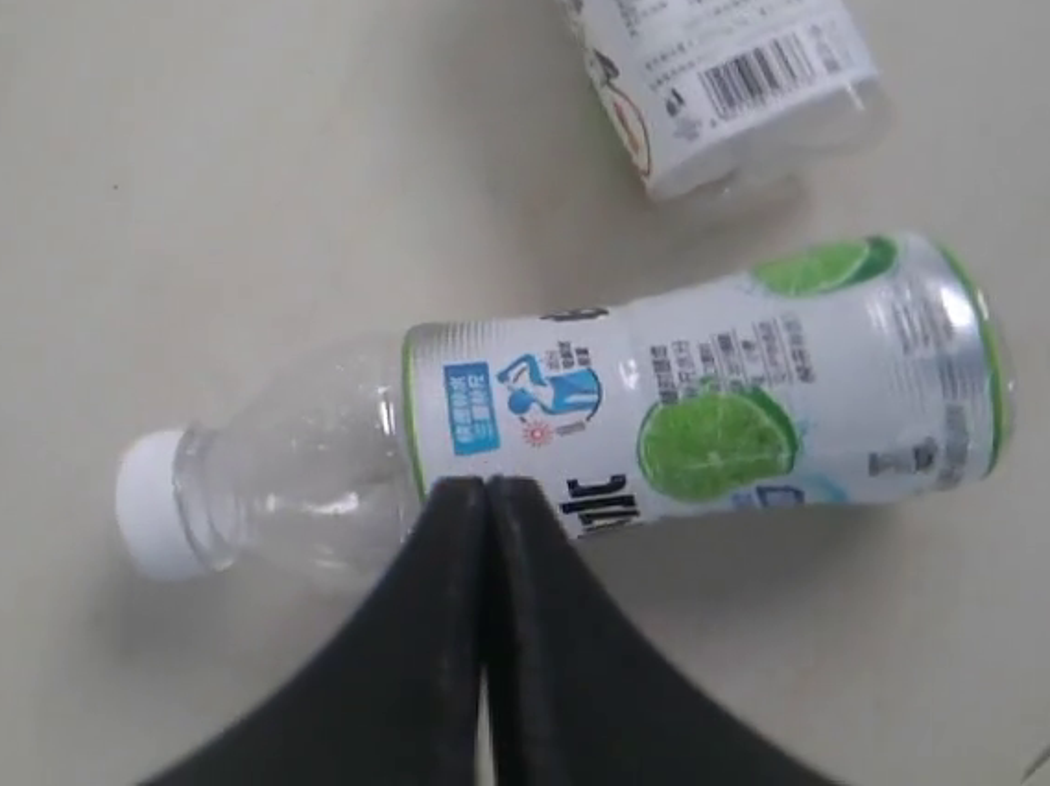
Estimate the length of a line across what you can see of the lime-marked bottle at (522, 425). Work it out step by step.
Physical size ≈ 22.4 cm
Edge pixels: (119, 489), (1003, 350)
Size in pixels = √((1003 − 119)² + (489 − 350)²) = 895 px
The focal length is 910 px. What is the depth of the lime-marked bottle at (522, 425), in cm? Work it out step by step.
Depth = focal length × physical size / size in pixels = 910 × 22.4 / 895 = 22.8 cm
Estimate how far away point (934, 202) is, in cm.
27.8
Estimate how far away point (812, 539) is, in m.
0.273
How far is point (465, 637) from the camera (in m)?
0.080
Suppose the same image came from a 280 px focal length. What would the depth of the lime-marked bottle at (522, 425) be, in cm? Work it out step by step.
Depth = focal length × physical size / size in pixels = 280 × 22.4 / 895 = 7.0 cm
